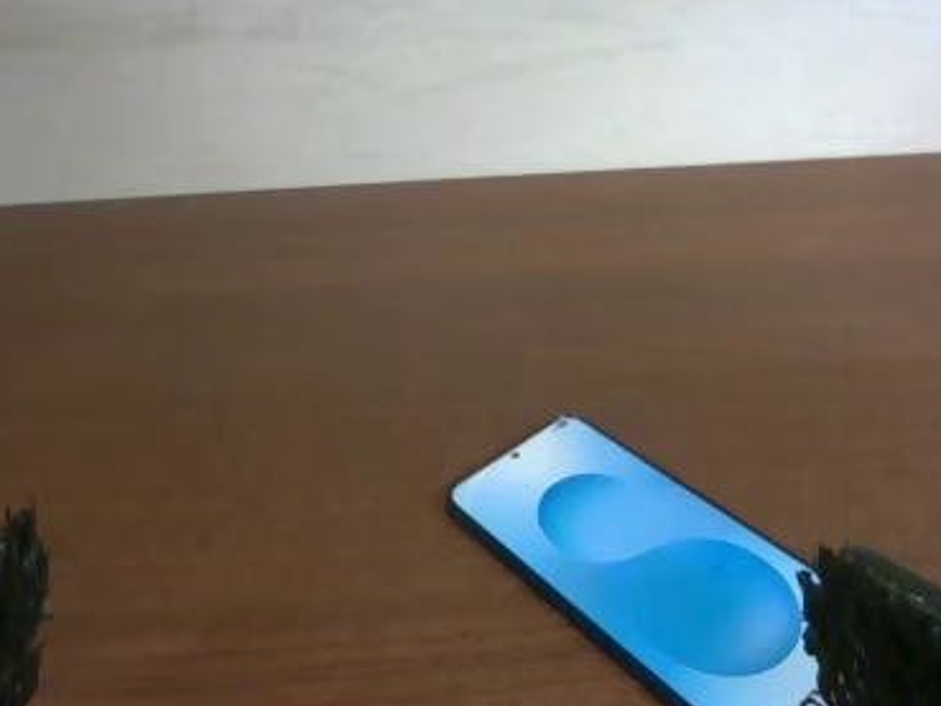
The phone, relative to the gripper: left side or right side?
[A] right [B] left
A

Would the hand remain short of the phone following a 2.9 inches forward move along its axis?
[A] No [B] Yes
B

